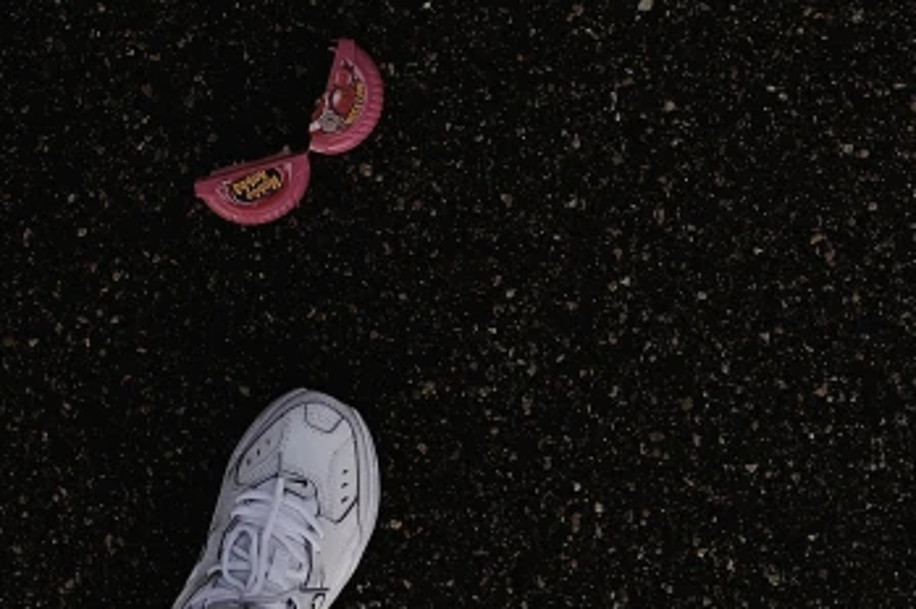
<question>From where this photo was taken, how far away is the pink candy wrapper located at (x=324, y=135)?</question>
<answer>1067 millimeters.</answer>
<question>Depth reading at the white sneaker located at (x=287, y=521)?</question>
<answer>1064 millimeters.</answer>
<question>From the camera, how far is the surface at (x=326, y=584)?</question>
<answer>1086 millimeters.</answer>
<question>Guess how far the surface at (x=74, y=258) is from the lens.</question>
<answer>1102 millimeters.</answer>
